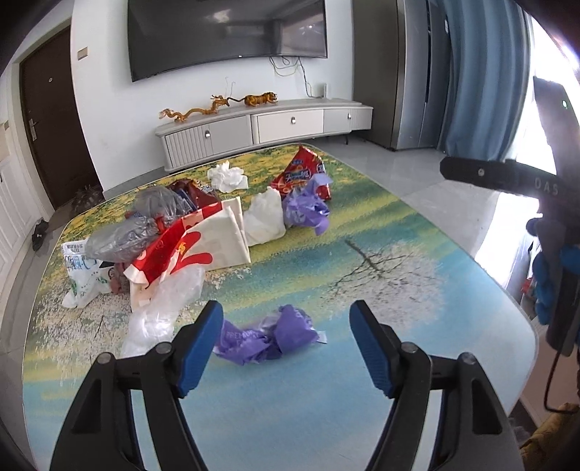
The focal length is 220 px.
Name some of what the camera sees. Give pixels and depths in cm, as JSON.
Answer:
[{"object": "white bag", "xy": [263, 218], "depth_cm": 24.4}, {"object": "crumpled purple wrapper", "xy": [269, 336], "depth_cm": 13.3}, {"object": "red-and-white bag", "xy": [196, 247], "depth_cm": 19.1}, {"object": "red snack packet", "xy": [301, 174], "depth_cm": 29.7}]

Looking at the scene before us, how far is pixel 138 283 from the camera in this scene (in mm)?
156

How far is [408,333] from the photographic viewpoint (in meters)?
0.152

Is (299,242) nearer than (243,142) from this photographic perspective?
Yes

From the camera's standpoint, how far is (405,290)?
0.183m

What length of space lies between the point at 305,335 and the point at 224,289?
0.094 meters

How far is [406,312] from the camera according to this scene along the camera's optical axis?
6.56 inches

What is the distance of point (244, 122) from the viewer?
52.36 inches

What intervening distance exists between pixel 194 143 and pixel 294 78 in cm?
104.3

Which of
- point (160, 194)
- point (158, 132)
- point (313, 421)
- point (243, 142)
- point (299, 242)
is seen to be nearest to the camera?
point (313, 421)

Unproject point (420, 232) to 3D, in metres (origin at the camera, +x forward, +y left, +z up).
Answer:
(0.239, -0.165, 0.015)

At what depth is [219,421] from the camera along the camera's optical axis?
111mm

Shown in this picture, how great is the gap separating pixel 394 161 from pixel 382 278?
177.7 centimetres

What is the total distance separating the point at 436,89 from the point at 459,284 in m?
2.412

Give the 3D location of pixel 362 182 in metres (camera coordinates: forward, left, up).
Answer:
(0.332, -0.120, 0.100)

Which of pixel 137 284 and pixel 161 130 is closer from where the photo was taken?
pixel 137 284

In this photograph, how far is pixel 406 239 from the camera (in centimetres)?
23.2

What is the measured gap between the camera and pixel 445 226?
972 millimetres
